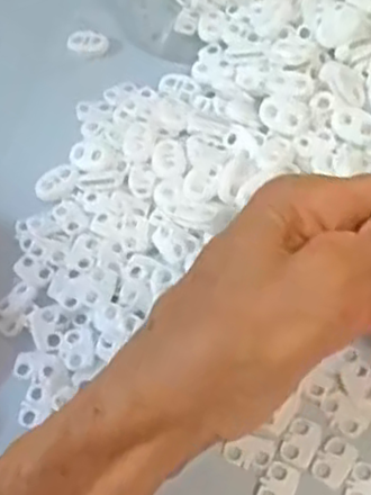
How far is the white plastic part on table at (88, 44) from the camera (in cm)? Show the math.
Edge pixels: (67, 38), (109, 46)
Real size ~ 2.3 cm
Size in pixels = sqrt((109 - 67)**2 + (46 - 38)**2) = 43 px
Focal length ~ 800 px
Distance from the camera = focal length * real size / size in pixels = 800 * 2.3 / 43 = 42.8 cm
